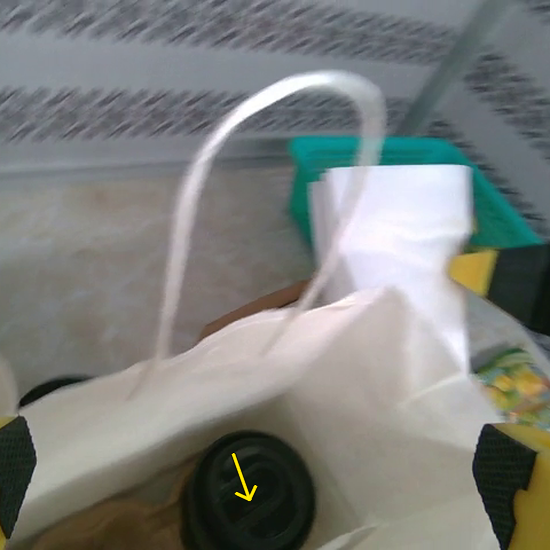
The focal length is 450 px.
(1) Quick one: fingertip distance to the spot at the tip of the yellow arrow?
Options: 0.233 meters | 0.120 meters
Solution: 0.233 meters
